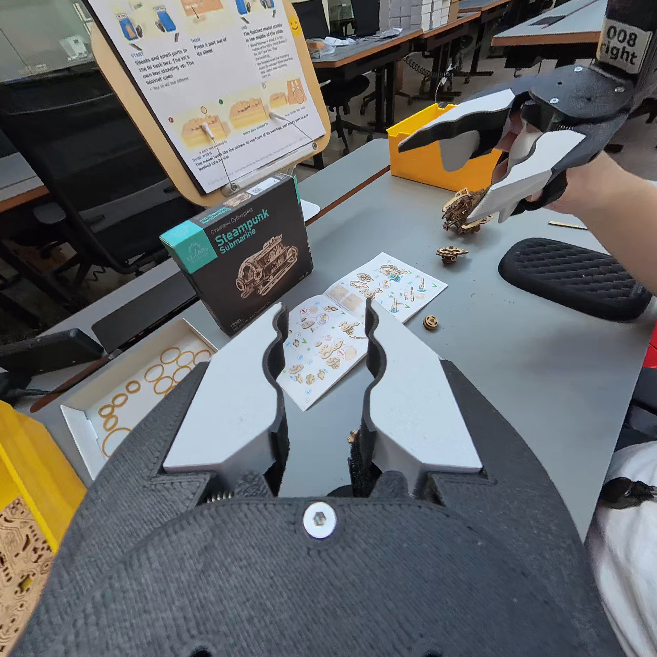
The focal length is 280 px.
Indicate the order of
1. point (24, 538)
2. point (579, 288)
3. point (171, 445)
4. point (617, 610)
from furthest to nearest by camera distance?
point (579, 288), point (24, 538), point (617, 610), point (171, 445)

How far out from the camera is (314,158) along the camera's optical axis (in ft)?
8.430

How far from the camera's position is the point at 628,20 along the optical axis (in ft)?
0.619

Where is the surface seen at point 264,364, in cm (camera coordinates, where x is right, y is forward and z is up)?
(-2.2, 9.2, -1.2)

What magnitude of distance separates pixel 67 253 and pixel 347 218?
2.380 metres

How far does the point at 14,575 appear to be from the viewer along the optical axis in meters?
0.270

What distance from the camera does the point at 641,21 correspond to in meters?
0.183

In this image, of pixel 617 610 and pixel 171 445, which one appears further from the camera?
pixel 617 610

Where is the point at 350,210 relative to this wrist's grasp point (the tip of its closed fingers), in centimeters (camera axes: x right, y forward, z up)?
(5.2, 48.3, 25.7)

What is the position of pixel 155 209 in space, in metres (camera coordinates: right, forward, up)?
(-0.785, 1.253, 0.541)

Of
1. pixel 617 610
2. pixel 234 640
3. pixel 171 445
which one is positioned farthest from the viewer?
pixel 617 610

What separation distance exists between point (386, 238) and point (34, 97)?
1.149 m

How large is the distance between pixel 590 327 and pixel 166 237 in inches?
21.74

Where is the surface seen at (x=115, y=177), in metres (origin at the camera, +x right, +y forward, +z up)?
(-0.849, 1.098, 0.602)

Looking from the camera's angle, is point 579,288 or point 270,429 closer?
point 270,429

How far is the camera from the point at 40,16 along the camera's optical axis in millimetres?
2416

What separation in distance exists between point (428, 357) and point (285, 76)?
606 mm

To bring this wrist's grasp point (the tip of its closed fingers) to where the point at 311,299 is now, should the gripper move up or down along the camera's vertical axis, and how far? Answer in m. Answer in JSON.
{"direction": "up", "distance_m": 0.033}

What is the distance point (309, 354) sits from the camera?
393 mm

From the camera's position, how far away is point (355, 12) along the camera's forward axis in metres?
2.971

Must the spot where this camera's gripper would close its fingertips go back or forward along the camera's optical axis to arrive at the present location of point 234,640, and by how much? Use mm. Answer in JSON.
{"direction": "back", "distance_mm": 115}

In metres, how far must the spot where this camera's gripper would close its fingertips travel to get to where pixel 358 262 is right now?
0.385

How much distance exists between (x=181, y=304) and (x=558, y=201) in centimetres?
55.3

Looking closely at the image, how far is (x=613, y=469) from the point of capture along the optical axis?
0.301m

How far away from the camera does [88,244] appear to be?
1.208 meters

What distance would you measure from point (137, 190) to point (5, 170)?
0.766m
